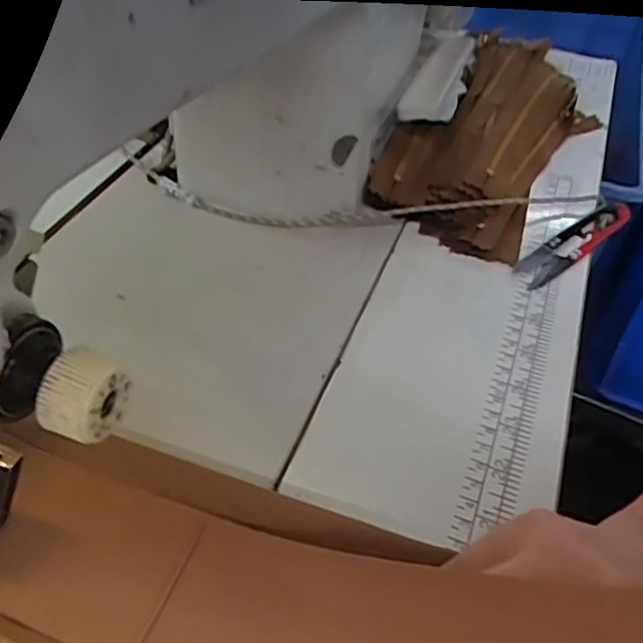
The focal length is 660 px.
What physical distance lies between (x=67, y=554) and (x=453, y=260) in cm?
25.6

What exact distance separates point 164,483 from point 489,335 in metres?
0.180

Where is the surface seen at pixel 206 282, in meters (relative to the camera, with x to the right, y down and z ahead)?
(-0.063, -0.021, 0.365)

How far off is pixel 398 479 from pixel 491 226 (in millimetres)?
184

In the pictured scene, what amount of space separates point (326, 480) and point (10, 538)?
0.401ft

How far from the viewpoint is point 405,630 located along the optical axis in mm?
205

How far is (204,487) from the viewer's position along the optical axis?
26.8cm

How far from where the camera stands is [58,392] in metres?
0.143

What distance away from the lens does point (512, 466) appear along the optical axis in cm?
29.2

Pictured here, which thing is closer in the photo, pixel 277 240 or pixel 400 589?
pixel 400 589

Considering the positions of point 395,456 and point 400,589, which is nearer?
point 400,589

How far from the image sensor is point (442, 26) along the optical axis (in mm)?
448

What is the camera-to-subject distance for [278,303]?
0.355m

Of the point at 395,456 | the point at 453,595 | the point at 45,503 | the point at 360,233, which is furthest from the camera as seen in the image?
the point at 360,233

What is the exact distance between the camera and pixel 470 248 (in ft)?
1.278

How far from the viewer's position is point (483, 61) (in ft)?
1.691

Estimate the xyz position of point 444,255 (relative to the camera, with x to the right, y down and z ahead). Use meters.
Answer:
(0.073, -0.039, 0.395)

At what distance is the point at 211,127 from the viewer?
0.375m

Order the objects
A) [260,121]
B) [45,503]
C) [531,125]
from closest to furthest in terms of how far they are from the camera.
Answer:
[45,503]
[260,121]
[531,125]

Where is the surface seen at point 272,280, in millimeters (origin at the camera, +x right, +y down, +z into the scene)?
(-27, -23, 366)

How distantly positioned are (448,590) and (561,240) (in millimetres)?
262

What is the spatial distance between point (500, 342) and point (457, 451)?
0.073 meters

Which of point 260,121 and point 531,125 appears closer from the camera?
point 260,121
